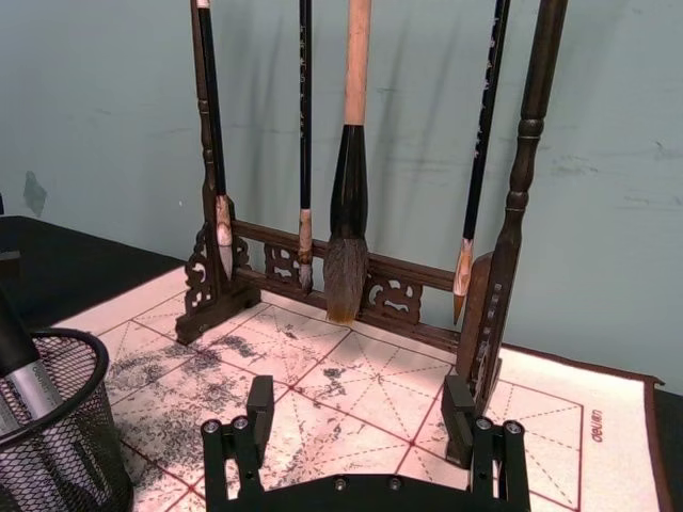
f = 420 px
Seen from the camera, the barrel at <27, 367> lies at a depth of 21 cm.
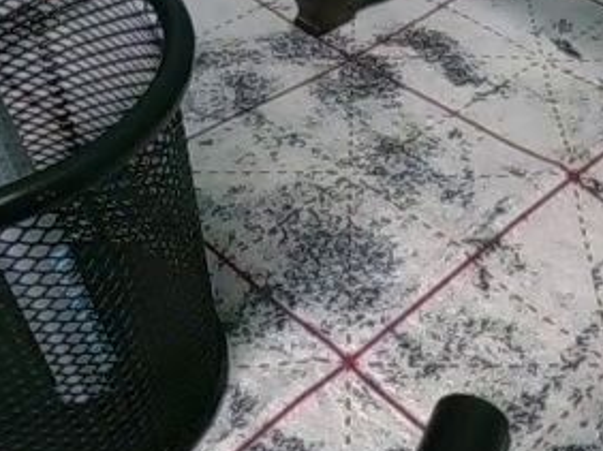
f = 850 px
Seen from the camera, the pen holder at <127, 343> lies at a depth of 17 cm.
